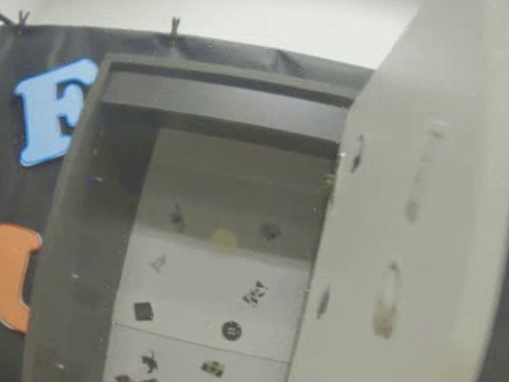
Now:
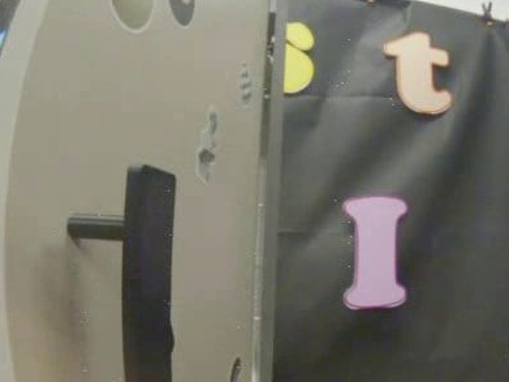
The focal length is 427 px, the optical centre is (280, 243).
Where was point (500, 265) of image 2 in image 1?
[507, 373]
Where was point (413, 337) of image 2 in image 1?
out of view
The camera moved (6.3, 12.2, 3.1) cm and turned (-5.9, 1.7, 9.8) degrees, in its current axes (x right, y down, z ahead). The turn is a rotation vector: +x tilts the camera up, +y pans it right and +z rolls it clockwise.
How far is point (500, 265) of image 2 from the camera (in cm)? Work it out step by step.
Match in image 1: (507, 373)
Lens distortion: too large to triangulate
Estimated depth ≈ 96.2 cm
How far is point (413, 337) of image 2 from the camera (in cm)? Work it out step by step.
Match in image 1: out of view, so can't triangulate
Estimated depth ≈ 95.4 cm
